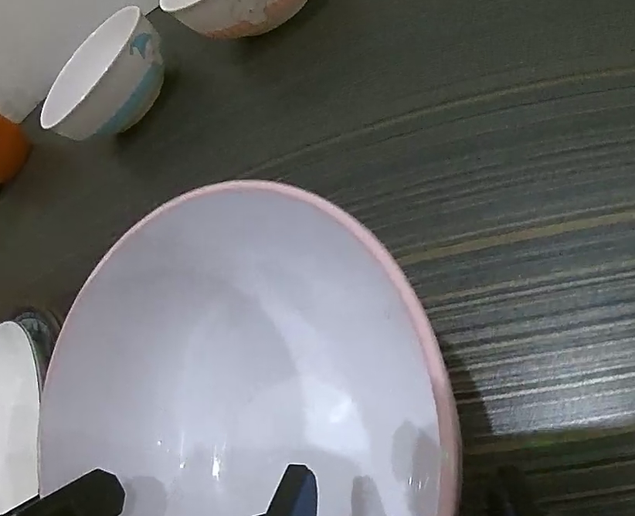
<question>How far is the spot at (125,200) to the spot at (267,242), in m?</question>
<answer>0.204m.</answer>
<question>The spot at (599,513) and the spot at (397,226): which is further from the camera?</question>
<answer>The spot at (397,226).</answer>
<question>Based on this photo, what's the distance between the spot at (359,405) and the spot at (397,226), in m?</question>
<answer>0.074m.</answer>
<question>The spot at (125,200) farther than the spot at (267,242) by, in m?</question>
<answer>0.163m.</answer>
